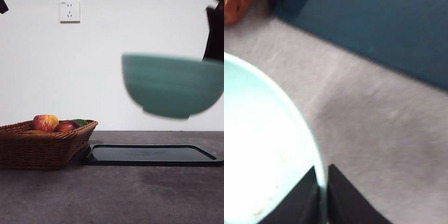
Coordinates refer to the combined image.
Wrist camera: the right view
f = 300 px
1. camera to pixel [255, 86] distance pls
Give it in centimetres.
~14.0 centimetres
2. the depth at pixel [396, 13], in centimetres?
~28.3 centimetres
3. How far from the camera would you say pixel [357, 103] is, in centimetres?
~27.1 centimetres
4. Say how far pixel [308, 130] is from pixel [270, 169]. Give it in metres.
~0.067 metres
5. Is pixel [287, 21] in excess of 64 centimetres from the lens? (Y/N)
N
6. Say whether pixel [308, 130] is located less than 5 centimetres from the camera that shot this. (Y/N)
N
